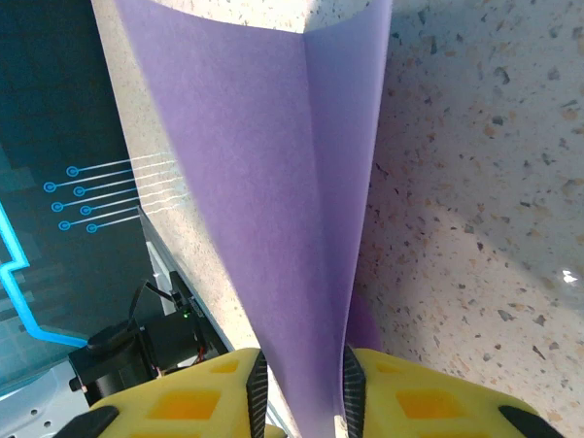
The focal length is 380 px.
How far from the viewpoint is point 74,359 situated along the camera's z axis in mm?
409

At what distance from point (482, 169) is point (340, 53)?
0.056m

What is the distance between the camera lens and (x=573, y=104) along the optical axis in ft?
0.258

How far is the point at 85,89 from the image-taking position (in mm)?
595

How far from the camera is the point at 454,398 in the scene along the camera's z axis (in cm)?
6.4

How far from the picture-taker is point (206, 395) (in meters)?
0.069

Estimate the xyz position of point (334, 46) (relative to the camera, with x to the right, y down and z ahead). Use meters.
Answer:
(0.014, -0.055, 0.121)

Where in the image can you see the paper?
[280,182]

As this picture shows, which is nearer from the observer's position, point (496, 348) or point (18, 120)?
point (496, 348)

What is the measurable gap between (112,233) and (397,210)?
688mm

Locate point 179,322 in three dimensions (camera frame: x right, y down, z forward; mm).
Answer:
(-140, 129, 472)

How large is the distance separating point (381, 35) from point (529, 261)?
0.077m

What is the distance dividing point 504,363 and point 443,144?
0.068 metres

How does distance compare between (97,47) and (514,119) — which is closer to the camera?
(514,119)

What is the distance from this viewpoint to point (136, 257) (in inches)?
29.77

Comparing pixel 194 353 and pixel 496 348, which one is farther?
pixel 194 353

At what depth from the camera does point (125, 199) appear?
69.5 cm

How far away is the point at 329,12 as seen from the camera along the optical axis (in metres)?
0.134
